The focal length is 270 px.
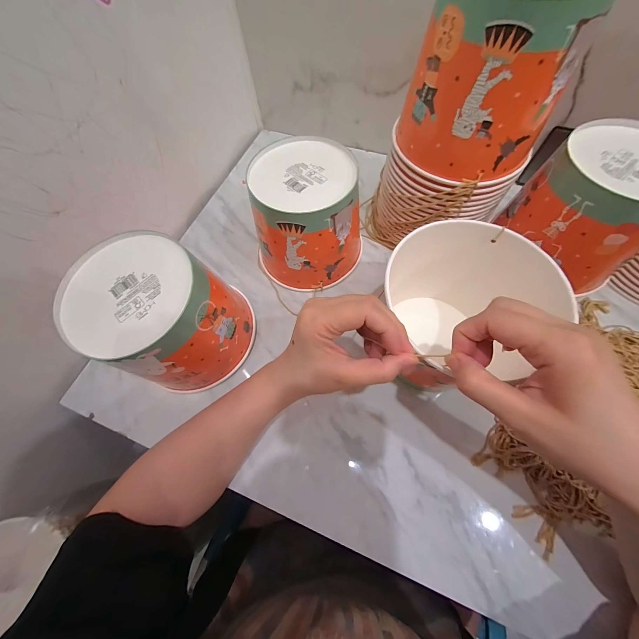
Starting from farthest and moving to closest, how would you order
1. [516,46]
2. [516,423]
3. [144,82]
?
[144,82], [516,46], [516,423]

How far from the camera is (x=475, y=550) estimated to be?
0.272 meters

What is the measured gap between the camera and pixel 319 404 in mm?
336

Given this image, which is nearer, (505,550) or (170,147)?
(505,550)

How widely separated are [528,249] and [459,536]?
0.298 metres

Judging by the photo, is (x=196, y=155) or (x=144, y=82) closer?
(x=144, y=82)

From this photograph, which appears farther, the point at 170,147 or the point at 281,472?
the point at 170,147

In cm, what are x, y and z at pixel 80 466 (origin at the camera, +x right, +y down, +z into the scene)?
(-36.8, 22.6, 41.3)

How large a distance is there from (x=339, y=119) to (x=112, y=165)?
378 millimetres

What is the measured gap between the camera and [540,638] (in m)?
0.243

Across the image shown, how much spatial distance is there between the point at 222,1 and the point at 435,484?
689 millimetres

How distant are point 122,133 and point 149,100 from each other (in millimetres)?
58

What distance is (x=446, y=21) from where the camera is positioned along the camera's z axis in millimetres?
222

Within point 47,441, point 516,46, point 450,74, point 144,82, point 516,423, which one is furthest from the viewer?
point 47,441

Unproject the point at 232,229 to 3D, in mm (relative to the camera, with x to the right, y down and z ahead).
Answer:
(-148, -154, 456)

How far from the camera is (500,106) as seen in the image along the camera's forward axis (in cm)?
23.6

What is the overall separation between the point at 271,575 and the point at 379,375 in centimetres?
32.4

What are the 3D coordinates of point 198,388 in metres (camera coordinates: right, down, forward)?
(-0.154, 0.087, 0.341)

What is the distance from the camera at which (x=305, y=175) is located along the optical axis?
1.061 feet

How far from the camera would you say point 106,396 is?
1.168ft

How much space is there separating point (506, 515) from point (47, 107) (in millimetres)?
615

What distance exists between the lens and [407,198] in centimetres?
34.6

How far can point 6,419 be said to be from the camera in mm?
316
